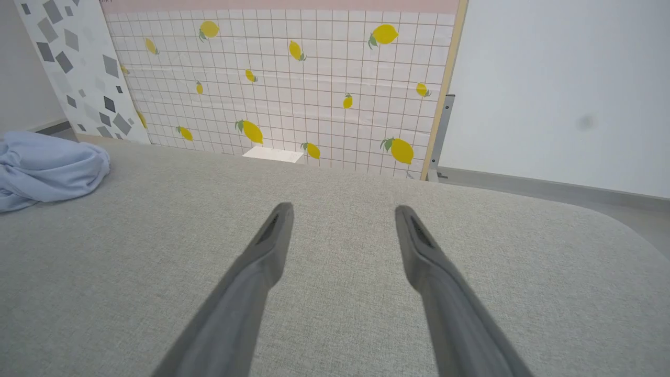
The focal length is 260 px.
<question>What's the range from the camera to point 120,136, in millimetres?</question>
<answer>I'd say 1255 millimetres.</answer>
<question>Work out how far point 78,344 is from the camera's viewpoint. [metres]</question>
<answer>The camera is 0.196 metres from point 78,344.</answer>
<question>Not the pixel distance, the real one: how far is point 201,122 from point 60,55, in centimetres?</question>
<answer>Just about 74.3 centimetres.</answer>
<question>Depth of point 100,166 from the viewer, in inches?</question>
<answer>Point 100,166 sits about 15.1 inches away.</answer>
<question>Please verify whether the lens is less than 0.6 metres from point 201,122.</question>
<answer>No.</answer>
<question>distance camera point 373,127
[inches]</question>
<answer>Maybe 35.2 inches.</answer>
